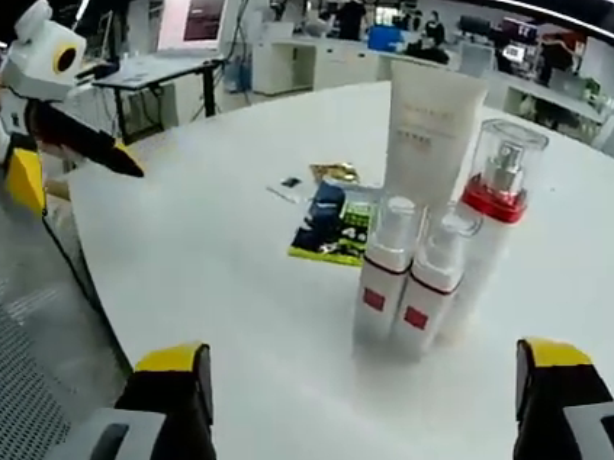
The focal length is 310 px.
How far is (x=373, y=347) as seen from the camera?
219 mm

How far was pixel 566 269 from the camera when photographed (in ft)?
0.866

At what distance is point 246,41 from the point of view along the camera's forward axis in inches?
123.46

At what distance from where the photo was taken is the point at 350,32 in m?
3.479

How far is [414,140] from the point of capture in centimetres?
17.6

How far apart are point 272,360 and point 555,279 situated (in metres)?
0.300

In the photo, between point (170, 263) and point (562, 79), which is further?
point (562, 79)

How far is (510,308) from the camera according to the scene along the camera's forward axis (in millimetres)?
233

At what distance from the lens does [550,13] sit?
8.837 ft

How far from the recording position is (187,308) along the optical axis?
0.820 feet

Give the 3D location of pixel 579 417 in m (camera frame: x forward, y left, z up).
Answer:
(0.044, -0.066, -0.052)

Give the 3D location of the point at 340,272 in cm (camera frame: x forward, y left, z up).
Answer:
(28.5, -3.1, -3.9)

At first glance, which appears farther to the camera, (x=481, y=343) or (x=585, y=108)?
(x=585, y=108)

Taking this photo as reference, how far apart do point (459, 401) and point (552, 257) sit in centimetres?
23.4

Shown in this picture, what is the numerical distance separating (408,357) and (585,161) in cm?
80.0

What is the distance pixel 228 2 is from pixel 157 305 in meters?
0.708

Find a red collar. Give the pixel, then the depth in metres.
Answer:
(498, 203), 0.144 metres

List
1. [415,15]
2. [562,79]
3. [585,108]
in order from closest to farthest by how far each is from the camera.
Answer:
[585,108], [562,79], [415,15]

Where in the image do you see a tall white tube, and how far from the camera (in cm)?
(428,138), 16.9 cm
